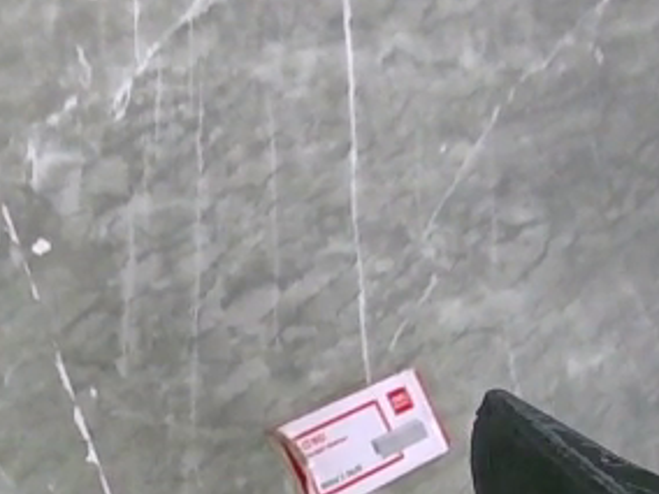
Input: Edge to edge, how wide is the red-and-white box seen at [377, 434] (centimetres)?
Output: about 3.8 cm
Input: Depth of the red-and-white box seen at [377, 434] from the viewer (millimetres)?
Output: about 371 mm
